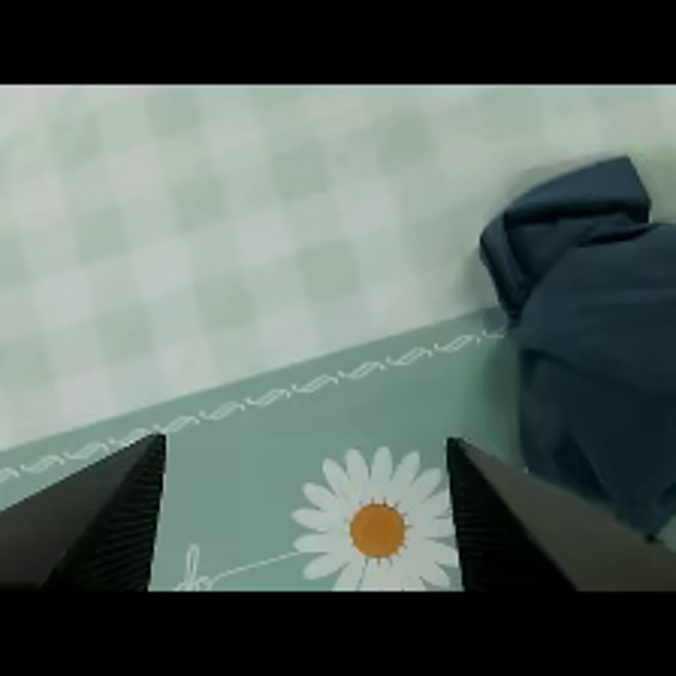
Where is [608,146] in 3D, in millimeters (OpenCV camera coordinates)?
(204, -142, 504)

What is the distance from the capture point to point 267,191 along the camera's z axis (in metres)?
0.521

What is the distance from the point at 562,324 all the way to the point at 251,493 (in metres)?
0.237

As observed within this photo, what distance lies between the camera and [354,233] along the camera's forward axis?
514mm

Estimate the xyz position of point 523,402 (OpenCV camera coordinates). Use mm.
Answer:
(141, 36, 489)

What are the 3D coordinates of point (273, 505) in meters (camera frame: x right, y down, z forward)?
(-0.029, 0.109, 0.506)

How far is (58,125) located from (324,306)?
24.1 centimetres

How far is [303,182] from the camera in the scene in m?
0.519

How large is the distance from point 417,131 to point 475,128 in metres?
0.040

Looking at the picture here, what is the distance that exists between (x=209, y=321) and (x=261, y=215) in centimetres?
8.4

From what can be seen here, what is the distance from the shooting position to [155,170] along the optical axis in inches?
20.82

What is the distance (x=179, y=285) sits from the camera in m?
0.521

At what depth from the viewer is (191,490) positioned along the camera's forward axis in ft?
1.681

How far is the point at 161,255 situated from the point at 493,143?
0.817 ft

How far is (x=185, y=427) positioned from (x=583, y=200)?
314mm

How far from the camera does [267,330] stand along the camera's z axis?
0.514 meters

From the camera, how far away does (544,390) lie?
1.527ft

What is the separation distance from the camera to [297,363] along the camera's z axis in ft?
1.678
